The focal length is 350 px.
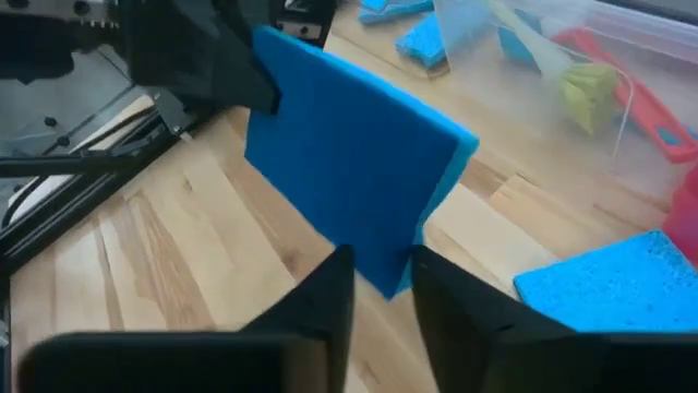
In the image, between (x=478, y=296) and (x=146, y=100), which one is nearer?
(x=478, y=296)

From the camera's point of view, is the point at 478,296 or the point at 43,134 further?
the point at 43,134

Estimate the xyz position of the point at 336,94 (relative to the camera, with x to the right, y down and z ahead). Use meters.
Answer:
(-0.004, -0.034, 0.115)

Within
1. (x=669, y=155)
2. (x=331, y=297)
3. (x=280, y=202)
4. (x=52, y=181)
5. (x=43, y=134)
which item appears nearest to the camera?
(x=331, y=297)

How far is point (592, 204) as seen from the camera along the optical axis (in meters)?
0.278

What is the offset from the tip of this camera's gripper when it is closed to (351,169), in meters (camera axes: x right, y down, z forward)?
(-0.010, -0.028, 0.004)

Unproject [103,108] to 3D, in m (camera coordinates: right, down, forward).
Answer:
(-1.660, -0.601, 2.349)

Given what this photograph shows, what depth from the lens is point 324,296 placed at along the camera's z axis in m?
0.071

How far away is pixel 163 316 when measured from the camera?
1.192 feet

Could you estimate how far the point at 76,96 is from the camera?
7.471ft

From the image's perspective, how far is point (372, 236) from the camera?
0.367 feet

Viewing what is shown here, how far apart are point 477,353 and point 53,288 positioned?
0.549 metres

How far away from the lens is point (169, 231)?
42.2 cm

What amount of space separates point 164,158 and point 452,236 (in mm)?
414

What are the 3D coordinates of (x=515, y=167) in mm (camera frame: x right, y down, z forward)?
(150, -27, 316)

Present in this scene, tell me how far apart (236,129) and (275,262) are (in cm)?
21.6

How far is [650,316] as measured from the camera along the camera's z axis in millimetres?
210

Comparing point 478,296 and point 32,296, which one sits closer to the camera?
point 478,296

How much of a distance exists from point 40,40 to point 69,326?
365 millimetres

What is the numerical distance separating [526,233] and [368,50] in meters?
0.310

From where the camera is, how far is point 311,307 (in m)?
0.066

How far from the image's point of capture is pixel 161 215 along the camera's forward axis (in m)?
0.441

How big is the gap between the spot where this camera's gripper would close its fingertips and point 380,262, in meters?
0.003

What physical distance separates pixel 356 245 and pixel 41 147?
112.64 inches

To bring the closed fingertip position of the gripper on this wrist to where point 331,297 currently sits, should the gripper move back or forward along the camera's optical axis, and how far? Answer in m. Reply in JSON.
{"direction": "back", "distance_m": 0.039}

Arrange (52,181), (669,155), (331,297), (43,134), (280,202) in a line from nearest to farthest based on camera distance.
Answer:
(331,297) → (669,155) → (280,202) → (52,181) → (43,134)

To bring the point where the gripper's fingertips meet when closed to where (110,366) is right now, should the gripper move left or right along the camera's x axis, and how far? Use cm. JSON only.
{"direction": "left", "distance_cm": 3.5}
